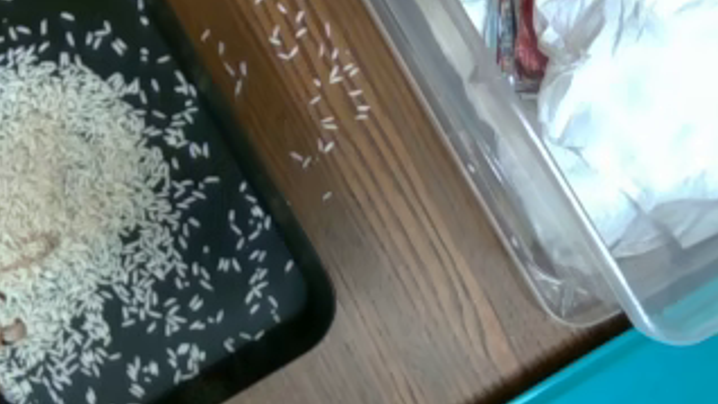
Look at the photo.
Need depth of the napkin at pixel column 660, row 64 from the camera. [centimeters]
=> 33.5 cm
camera to the surface at column 468, row 71 distance pls
[centimeters]
=> 34.5 cm
What's the 3D distance the surface at column 57, row 50 to the napkin at pixel column 660, row 64 (centimeters)?
=> 27.8 cm
Please tell me the depth of the surface at column 432, row 161 as seen from the camera. [centimeters]
=> 36.9 cm
Range to the surface at column 57, row 50 (centimeters)?
=> 34.1 cm
